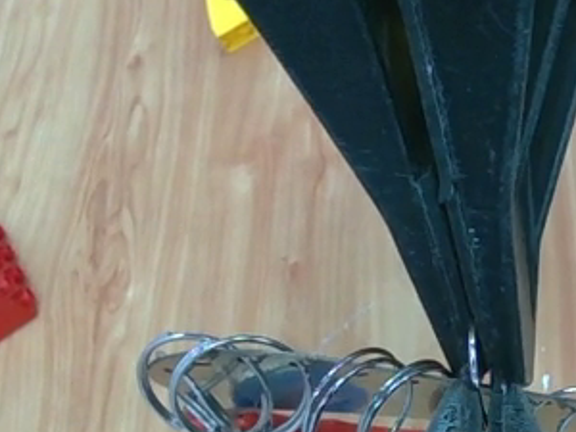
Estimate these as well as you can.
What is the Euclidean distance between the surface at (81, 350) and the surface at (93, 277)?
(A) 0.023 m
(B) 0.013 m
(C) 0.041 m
(C)

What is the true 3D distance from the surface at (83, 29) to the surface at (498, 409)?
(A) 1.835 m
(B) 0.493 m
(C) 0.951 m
(B)

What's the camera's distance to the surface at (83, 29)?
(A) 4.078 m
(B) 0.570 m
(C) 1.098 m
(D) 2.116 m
(B)

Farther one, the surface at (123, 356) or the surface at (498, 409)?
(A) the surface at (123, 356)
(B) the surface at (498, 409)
(A)

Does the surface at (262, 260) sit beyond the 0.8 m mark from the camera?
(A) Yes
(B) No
(B)

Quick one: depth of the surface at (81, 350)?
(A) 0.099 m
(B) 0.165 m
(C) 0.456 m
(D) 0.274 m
(C)

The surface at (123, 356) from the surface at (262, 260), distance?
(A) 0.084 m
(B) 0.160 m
(A)

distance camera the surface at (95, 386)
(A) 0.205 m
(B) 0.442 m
(B)

